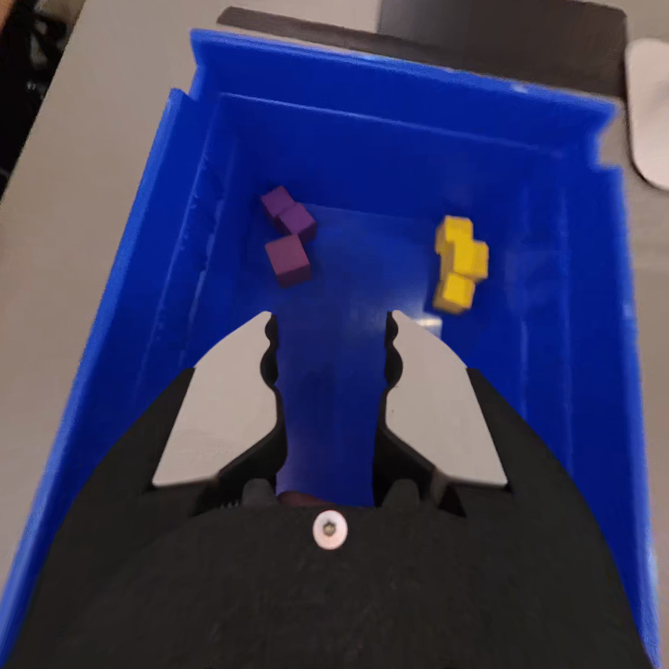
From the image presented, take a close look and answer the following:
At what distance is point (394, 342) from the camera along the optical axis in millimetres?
102

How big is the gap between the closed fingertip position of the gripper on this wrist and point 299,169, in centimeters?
12.5

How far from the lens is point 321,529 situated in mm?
50

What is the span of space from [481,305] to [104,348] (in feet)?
0.73

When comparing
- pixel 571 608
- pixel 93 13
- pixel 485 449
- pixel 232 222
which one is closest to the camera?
pixel 571 608

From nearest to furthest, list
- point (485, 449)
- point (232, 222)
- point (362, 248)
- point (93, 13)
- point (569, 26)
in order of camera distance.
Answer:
point (485, 449), point (232, 222), point (362, 248), point (93, 13), point (569, 26)

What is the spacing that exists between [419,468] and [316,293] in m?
0.17

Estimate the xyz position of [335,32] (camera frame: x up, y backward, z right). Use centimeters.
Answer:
(29.0, -27.0, 0.1)

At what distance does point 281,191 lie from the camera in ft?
0.69

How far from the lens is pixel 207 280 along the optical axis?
0.17m

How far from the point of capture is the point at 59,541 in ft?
0.17

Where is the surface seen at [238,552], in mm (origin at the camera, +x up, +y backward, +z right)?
(-36, -46, -16)

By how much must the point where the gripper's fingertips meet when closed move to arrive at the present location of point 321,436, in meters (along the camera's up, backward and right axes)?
(-0.081, -0.055, -0.008)

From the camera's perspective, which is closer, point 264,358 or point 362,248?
point 264,358

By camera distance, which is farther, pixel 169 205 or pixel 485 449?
pixel 169 205

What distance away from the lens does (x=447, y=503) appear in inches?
2.46

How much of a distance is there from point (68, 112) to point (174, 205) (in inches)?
8.64

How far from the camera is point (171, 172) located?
0.425ft

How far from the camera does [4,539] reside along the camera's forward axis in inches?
6.97

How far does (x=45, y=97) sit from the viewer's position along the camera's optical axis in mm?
255

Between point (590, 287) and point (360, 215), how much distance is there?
16.0 centimetres

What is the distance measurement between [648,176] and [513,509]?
36.2 centimetres

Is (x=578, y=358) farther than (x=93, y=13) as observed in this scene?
No

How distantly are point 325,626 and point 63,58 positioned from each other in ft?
1.39

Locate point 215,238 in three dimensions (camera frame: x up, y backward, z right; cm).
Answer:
(5.8, -17.1, -7.2)

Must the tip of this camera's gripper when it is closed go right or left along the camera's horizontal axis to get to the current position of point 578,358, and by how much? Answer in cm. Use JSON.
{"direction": "right", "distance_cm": 11.8}

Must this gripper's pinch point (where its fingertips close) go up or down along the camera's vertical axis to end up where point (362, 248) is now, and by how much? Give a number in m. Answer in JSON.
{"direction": "up", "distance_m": 0.060}
